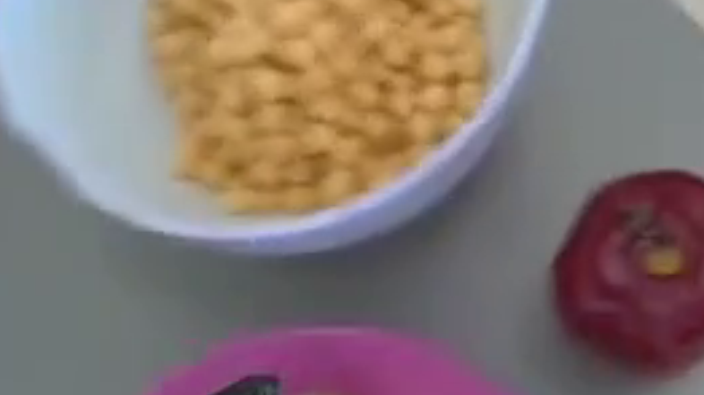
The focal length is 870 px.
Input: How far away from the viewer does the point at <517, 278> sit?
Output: 33.5 cm
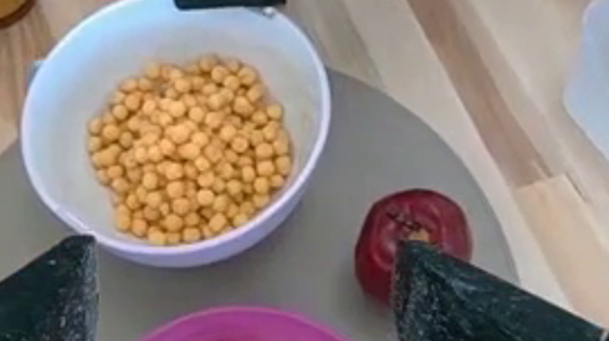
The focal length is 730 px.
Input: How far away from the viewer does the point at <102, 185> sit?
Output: 47.7 cm
